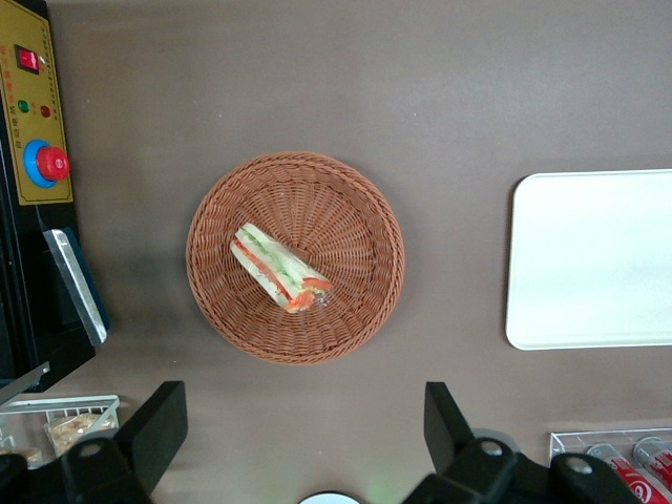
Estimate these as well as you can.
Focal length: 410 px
I need the width of the basket seen at x=311, y=202.
A. 88.6 cm
B. 50.6 cm
C. 28.9 cm
Answer:
C
